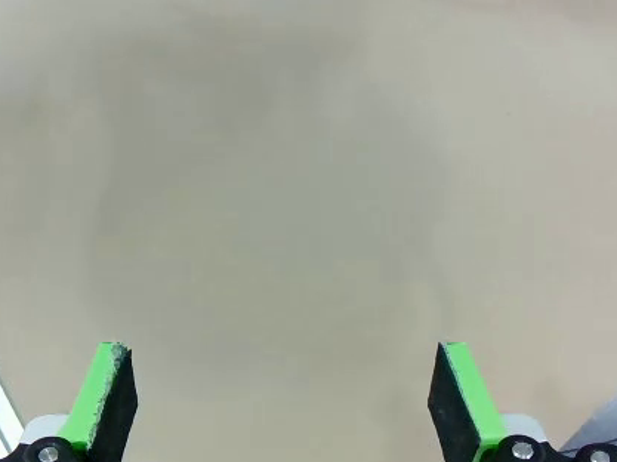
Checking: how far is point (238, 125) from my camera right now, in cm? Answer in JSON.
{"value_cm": 36.6}
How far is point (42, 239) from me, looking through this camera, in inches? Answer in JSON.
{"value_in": 13.6}
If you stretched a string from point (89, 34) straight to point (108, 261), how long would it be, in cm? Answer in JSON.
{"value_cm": 20.3}
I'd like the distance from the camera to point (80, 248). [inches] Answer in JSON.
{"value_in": 13.4}
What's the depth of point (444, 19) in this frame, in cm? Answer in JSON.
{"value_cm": 39.0}
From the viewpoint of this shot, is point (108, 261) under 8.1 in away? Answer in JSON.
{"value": false}
